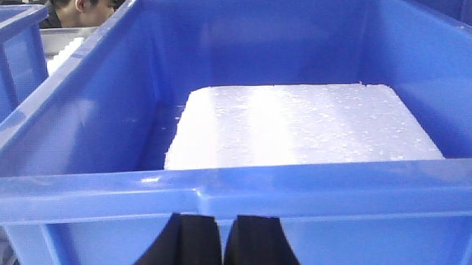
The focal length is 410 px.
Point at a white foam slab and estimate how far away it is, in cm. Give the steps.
Pixel: (304, 127)
Edge pixels: (177, 129), (416, 119)
Size in the image = √((416 - 177)² + (129 - 119)²) = 239 px
Physical size ≈ 23.7 cm
Distance = focal length × physical size / size in the image = 410 × 23.7 / 239 = 40.7 cm
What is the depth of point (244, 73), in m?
0.616
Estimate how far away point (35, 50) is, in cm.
55.3
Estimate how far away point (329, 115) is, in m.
0.425
